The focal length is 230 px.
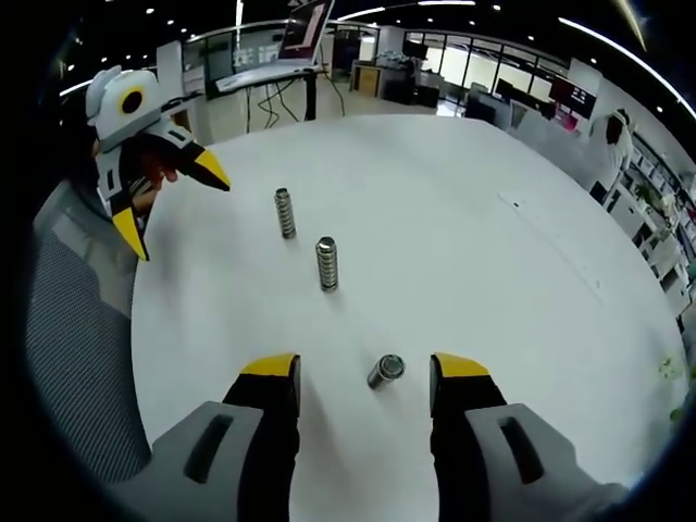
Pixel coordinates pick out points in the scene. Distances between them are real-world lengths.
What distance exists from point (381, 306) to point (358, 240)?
81mm

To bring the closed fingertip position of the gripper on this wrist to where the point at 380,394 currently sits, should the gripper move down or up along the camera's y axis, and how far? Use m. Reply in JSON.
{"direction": "down", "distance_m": 0.039}

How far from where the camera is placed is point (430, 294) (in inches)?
8.19

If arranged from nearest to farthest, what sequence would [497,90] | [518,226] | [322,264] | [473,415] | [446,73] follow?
[473,415]
[322,264]
[518,226]
[497,90]
[446,73]

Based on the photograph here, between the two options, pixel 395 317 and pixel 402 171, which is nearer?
pixel 395 317

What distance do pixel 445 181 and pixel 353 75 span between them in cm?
525.2

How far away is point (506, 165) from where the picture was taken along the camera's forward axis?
46.3 centimetres

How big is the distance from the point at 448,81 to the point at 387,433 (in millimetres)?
5914

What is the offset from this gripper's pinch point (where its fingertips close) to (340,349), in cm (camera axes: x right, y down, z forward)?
(-1.7, 1.0, 4.4)

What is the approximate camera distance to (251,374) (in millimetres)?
80

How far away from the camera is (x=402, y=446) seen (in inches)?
4.70

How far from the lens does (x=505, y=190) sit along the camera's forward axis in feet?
1.204

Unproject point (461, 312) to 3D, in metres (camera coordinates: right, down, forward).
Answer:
(0.097, 0.052, 0.196)

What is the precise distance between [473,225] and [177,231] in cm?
40.2

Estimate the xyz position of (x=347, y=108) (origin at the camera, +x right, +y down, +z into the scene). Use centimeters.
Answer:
(-16.5, -247.0, 327.0)

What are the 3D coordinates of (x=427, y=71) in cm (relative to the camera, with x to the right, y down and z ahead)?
(154.0, -405.3, 365.5)

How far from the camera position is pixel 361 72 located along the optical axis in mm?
3760

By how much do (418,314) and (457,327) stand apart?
39 millimetres

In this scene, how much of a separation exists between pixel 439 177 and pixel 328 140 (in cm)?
23.7

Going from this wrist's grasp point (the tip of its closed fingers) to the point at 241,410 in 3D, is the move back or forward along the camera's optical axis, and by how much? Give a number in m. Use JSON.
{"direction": "back", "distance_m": 0.068}

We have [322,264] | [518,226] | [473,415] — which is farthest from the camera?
[518,226]

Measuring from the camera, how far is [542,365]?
0.504ft

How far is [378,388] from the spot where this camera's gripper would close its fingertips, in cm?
4.4

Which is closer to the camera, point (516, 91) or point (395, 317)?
point (395, 317)

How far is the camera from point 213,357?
0.495 feet

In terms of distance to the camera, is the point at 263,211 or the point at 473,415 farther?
the point at 263,211

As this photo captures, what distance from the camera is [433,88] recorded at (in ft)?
12.066
